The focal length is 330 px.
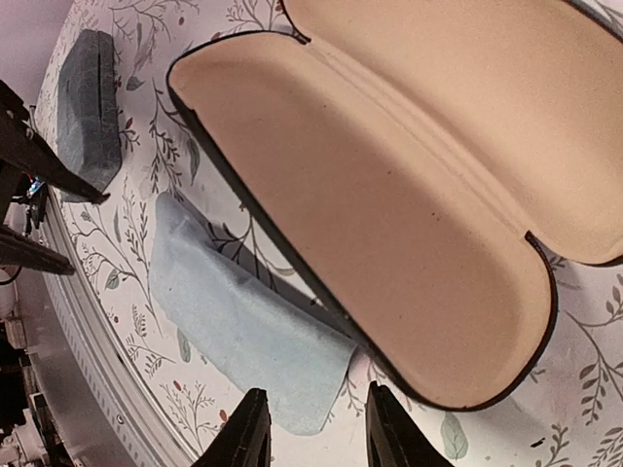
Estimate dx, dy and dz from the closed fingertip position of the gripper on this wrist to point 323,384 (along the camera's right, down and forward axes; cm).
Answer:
(0.3, 1.4, 4.1)

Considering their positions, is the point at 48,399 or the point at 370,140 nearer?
the point at 370,140

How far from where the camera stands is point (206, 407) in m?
0.176

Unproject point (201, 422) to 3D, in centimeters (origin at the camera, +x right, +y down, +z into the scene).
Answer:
(-7.1, 12.2, 18.1)

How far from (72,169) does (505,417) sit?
0.967 ft

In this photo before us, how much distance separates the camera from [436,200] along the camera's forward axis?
0.104m

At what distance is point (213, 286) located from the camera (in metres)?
0.166

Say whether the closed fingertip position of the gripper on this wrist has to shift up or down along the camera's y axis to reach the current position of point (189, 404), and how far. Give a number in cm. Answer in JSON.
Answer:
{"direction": "down", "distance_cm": 6.0}

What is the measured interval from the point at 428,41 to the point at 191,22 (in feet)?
0.518

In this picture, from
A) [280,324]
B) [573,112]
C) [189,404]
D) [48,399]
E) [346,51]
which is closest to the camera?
[573,112]

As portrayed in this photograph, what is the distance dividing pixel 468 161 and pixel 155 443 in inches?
11.70

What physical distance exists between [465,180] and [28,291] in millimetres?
669

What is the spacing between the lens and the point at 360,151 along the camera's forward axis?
4.34 inches

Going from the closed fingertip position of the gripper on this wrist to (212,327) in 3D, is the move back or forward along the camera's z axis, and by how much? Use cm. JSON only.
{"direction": "forward", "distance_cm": 7.5}

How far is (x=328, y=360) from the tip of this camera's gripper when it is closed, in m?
0.039

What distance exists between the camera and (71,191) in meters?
0.110

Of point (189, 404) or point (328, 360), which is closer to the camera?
point (328, 360)

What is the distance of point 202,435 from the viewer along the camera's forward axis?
0.596 feet

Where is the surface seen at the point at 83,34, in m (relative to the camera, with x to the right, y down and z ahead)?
(-0.212, -0.182, 0.217)

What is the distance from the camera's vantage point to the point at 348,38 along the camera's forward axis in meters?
0.116

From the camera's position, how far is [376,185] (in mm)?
104

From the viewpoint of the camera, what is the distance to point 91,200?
0.392ft

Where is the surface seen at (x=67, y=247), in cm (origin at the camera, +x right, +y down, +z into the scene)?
(-26.8, 1.7, 29.4)

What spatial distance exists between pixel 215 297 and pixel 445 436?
0.127 meters

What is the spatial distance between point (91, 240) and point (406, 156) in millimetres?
277

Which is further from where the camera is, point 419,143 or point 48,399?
point 48,399

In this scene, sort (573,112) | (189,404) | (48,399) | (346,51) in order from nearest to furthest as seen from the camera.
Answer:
(573,112), (346,51), (189,404), (48,399)
